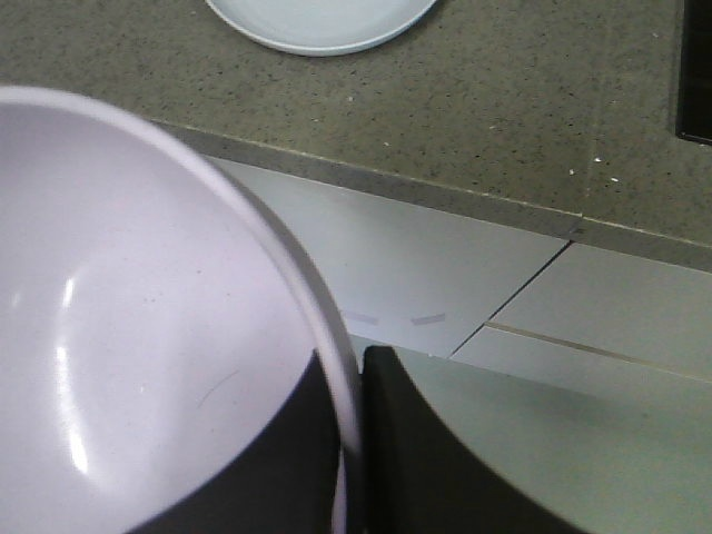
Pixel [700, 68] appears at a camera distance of 16.6 in.
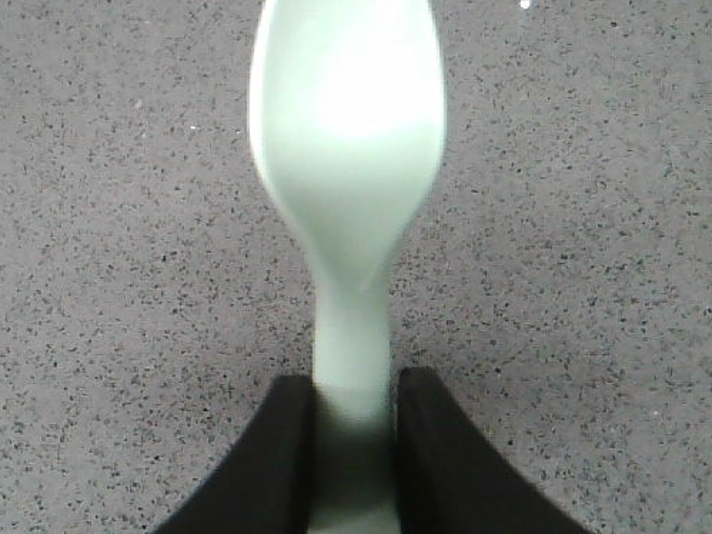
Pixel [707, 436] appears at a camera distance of 12.9 in.
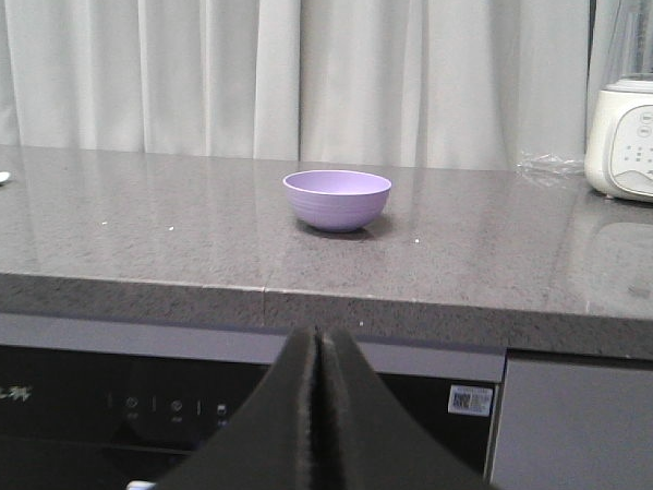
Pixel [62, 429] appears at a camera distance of 22.8 in.
